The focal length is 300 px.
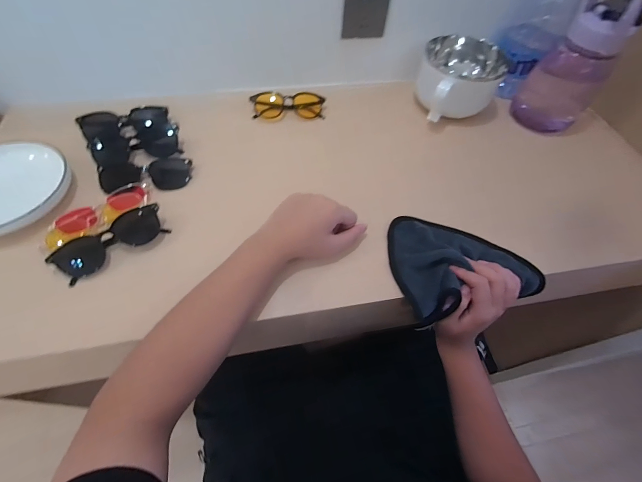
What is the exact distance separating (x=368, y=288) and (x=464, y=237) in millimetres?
168

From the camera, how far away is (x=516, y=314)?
1.015m

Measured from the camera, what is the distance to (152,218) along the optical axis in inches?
16.13

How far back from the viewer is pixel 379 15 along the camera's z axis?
0.548 m

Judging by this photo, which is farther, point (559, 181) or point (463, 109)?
point (559, 181)

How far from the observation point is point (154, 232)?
41.1cm

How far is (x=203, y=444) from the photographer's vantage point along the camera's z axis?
1.873 feet

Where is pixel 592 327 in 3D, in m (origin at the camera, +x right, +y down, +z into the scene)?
(0.742, 0.235, 0.815)

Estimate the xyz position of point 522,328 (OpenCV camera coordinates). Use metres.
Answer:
(0.681, 0.293, 1.007)

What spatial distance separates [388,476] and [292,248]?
1.246 feet

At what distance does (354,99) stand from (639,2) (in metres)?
0.412

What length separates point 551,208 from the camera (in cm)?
69.2

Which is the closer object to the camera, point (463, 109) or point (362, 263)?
point (362, 263)

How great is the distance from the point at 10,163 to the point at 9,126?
145mm

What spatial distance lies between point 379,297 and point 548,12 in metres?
0.594

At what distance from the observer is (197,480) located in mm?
515

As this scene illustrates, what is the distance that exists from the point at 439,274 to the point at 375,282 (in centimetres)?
8.4

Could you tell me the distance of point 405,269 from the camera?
1.344 feet

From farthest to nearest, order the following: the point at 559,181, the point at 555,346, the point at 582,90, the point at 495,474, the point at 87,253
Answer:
1. the point at 555,346
2. the point at 559,181
3. the point at 582,90
4. the point at 87,253
5. the point at 495,474

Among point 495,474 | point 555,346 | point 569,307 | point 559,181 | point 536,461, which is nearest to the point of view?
point 495,474

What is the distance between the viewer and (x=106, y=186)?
56.0 centimetres

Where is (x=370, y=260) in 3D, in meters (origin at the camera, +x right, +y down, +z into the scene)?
(0.071, 0.028, 0.427)

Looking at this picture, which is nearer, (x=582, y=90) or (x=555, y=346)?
(x=582, y=90)
